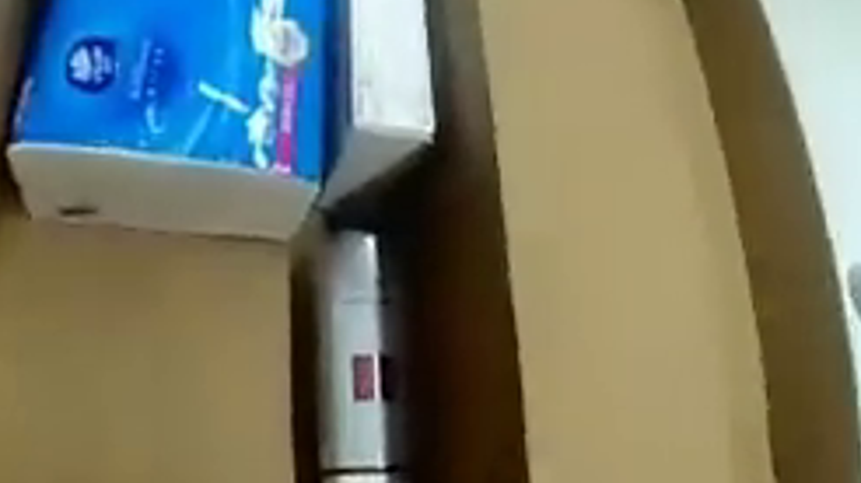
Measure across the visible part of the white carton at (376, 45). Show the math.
True size ~ 2.9 cm
Opposite edges: (343, 43), (427, 50)
Size in pixels = sqrt((427 - 343)**2 + (50 - 43)**2) = 84 px
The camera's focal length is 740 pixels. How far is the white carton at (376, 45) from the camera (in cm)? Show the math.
Distance from the camera = focal length * true size / size in pixels = 740 * 2.9 / 84 = 25.5 cm
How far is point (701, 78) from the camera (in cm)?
32.3
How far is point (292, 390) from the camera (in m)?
0.259
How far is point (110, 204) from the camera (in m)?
0.236
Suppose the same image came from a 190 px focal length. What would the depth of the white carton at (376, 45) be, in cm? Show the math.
Distance from the camera = focal length * true size / size in pixels = 190 * 2.9 / 84 = 6.6 cm
